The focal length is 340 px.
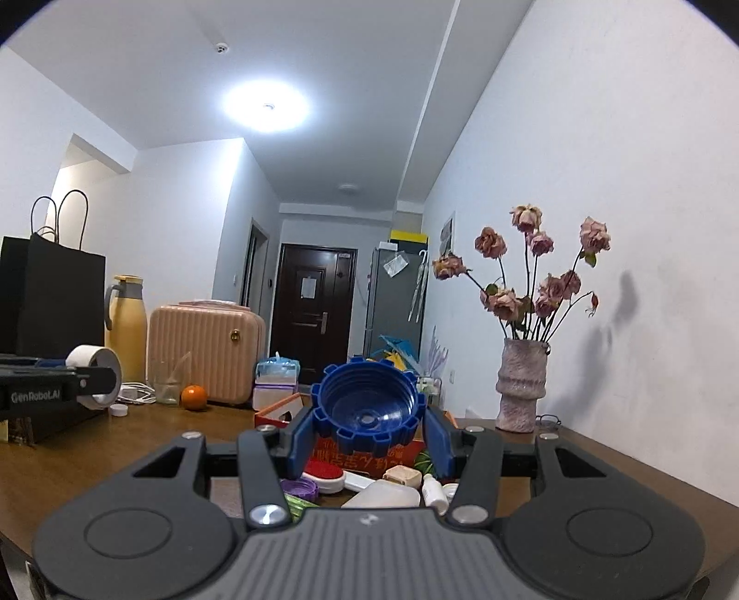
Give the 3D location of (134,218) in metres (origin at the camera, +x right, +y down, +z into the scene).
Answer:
(-2.460, -1.191, 2.790)

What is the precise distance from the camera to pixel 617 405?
67.4 cm

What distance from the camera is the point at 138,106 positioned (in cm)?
203.2

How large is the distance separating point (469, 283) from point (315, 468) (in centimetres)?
180.7

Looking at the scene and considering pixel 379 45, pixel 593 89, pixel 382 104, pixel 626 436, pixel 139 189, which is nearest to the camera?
pixel 626 436

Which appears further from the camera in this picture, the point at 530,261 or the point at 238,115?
the point at 238,115

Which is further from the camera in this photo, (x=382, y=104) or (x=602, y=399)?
(x=382, y=104)

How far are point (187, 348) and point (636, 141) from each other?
1257mm

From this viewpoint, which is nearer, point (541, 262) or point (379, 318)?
point (541, 262)

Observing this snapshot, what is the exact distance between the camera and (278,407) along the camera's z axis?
0.62 m

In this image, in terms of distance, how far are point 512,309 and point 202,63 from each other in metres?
2.62

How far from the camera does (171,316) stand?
76.8cm

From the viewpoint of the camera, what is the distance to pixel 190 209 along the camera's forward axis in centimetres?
284.1

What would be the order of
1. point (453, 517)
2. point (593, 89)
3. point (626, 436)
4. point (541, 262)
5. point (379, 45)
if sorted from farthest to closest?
point (379, 45) → point (541, 262) → point (593, 89) → point (626, 436) → point (453, 517)

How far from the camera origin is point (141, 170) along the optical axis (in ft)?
9.18

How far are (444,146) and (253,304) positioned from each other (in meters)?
3.08

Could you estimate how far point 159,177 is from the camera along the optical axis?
2.81m

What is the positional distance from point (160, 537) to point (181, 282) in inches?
131.05

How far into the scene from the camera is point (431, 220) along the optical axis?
3.40 metres

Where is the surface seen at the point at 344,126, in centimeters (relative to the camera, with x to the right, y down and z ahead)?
(-25.0, -184.6, 265.8)

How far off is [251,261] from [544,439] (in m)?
4.42

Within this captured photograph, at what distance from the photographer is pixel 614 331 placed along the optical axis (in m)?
0.72

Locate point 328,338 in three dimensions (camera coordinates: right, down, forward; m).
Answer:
(-0.665, 0.069, 5.161)
